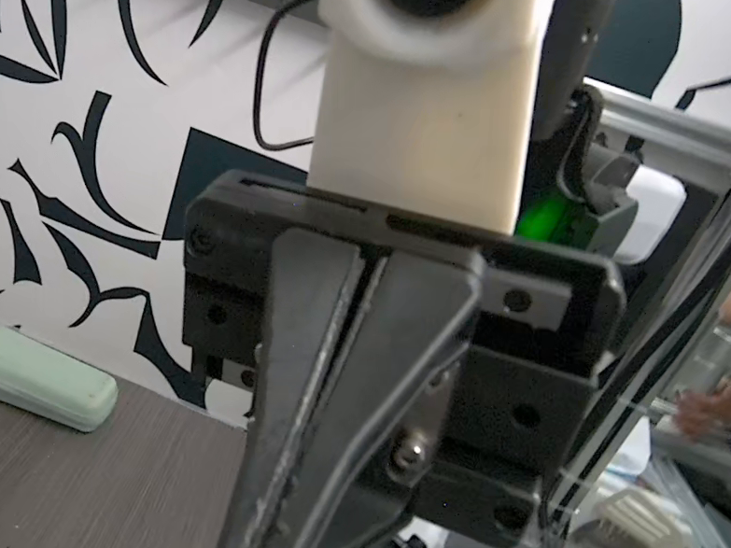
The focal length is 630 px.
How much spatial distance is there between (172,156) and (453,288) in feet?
2.090

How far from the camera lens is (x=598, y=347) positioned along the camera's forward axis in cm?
16.0

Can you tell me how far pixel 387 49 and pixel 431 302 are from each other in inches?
1.81

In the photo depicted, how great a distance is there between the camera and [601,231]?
10.20 inches

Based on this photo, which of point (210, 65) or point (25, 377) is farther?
point (210, 65)

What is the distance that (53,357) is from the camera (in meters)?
0.635

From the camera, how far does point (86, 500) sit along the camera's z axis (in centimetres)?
54.3

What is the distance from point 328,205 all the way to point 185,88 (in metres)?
0.594

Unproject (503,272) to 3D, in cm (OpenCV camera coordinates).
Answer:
(2.9, 0.0, 15.6)

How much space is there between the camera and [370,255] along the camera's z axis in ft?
0.463

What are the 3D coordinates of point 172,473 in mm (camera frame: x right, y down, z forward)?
(-202, 197, 623)

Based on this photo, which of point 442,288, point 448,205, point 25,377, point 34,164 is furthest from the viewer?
point 34,164

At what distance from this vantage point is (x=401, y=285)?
5.24 inches

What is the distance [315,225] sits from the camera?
0.145m

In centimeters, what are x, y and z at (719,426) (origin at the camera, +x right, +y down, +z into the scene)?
(60.0, 26.0, 129.6)

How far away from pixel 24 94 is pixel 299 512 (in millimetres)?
749

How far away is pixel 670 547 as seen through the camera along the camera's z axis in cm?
82.4

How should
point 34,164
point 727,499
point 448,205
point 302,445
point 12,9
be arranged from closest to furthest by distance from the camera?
point 302,445
point 448,205
point 12,9
point 34,164
point 727,499

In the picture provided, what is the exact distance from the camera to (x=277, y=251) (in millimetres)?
138

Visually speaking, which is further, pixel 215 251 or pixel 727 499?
pixel 727 499

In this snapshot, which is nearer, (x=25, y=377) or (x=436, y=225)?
(x=436, y=225)

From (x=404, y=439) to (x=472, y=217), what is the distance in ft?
0.164

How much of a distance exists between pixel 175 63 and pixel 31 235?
287 mm
